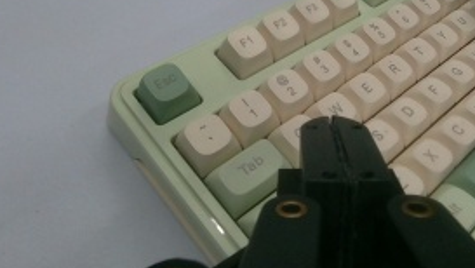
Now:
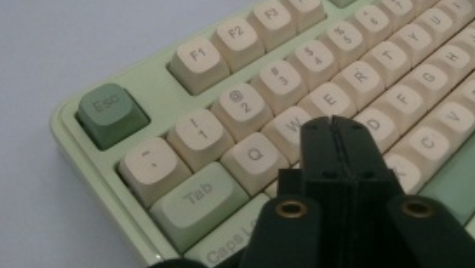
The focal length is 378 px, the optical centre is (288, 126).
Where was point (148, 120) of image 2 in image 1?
[200, 100]
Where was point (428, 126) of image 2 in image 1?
[458, 115]
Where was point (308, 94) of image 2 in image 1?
[347, 82]
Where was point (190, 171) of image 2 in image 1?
[240, 146]
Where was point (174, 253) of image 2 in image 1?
[228, 218]
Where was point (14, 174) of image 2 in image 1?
[68, 149]
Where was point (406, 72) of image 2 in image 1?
[435, 66]
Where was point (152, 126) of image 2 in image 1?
[205, 104]
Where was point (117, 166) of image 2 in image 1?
[174, 139]
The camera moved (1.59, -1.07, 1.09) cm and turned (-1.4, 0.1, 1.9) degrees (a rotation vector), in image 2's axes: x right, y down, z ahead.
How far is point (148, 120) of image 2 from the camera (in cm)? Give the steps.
In image 1: (200, 100)
Lens distortion: small
With the camera's turn undone = (200, 100) rotated by (1.4, -0.1, -1.9) degrees = (198, 94)
Parallax in x = 198 − 148 = 50 px
Pixels from centre = 198 − 288 = -90 px
Depth = (focal length × move right − pixels from centre × move ahead) / parallax = (378 × 1.59 − (-90) × 1.09) / 50 = (601.02 − (-98.1)) / 50 = 699.12 / 50 = 14.0 cm
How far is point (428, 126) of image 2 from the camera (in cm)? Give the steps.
In image 1: (458, 115)
Lens distortion: small
With the camera's turn undone = (458, 115) rotated by (1.4, -0.1, -1.9) degrees = (457, 100)
Parallax in x = 457 − 428 = 29 px
Pixels from centre = 457 − 288 = 169 px
Depth = (focal length × move right − pixels from centre × move ahead) / parallax = (378 × 1.59 − 169 × 1.09) / 29 = (601.02 − 184.21) / 29 = 416.81 / 29 = 14.4 cm
